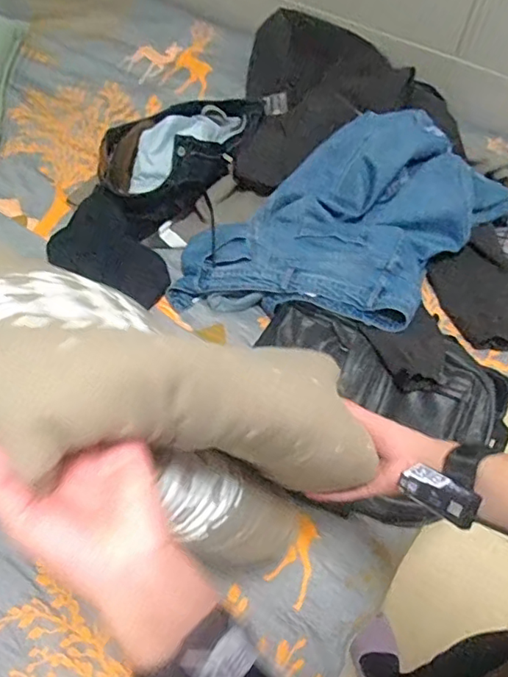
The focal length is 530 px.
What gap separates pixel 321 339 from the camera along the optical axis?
0.974 m

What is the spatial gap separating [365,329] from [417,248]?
0.652ft

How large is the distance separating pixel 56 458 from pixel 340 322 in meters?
0.756

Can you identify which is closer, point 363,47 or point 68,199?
point 68,199

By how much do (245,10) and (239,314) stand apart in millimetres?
846

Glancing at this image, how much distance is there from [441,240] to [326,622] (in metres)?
0.731

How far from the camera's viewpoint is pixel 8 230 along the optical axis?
1178mm

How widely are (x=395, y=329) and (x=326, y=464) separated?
50.9 centimetres

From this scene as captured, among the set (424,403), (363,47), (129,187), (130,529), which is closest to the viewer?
(130,529)

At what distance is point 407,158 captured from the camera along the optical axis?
1.108 m

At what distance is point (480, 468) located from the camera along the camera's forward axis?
49.0 centimetres

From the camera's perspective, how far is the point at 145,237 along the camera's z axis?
112.9cm

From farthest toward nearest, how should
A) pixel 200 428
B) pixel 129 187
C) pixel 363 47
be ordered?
1. pixel 363 47
2. pixel 129 187
3. pixel 200 428

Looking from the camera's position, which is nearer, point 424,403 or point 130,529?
point 130,529

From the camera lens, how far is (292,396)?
448 millimetres

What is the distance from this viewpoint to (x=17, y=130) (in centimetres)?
131.1

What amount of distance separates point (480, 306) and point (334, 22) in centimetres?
74.0

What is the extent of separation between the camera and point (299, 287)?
1.020 m

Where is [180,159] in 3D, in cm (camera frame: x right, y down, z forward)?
(-15.3, -35.1, 112.6)

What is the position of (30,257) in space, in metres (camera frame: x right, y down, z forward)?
(-0.488, -0.169, 1.148)

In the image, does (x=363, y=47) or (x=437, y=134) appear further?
(x=363, y=47)

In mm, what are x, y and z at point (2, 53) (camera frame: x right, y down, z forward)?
(-644, -711, 1419)

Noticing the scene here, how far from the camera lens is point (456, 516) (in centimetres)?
45.6
